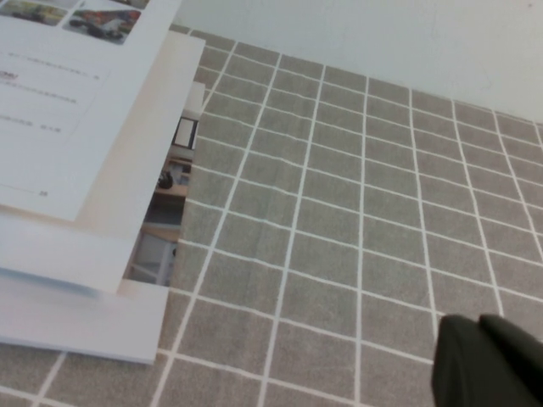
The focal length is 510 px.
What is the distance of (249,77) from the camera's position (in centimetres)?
51.6

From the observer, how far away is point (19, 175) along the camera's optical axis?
241mm

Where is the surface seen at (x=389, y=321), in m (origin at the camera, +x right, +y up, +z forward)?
(0.074, -0.067, 0.321)

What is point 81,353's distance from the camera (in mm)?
253

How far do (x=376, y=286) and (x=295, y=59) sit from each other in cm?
31.8

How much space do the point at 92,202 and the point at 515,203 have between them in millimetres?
363

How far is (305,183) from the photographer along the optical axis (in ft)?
1.332

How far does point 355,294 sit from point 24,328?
191 millimetres

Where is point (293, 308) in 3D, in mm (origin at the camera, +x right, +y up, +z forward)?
(14, -56, 308)

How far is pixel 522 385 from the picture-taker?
3.44 inches

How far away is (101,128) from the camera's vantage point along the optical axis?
0.923 ft

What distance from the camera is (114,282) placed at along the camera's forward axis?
0.264 metres

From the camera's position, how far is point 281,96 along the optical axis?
0.503 m

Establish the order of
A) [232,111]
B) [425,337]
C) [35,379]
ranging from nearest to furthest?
[35,379] → [425,337] → [232,111]

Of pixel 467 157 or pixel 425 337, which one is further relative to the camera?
pixel 467 157

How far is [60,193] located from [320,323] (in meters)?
0.161

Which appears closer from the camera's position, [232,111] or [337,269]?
[337,269]
